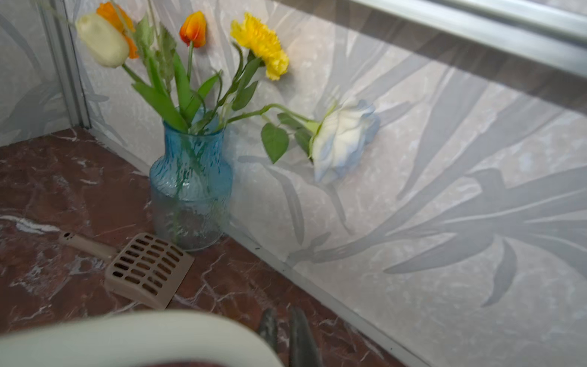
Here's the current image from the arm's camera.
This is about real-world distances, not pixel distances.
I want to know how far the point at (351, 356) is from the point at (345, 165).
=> 10.8 in
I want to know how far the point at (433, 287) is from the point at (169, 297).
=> 14.3 in
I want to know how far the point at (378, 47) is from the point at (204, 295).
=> 14.8 in
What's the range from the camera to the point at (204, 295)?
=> 14.5 in
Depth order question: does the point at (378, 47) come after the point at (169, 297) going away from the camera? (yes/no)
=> no
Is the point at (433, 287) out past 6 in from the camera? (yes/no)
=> yes
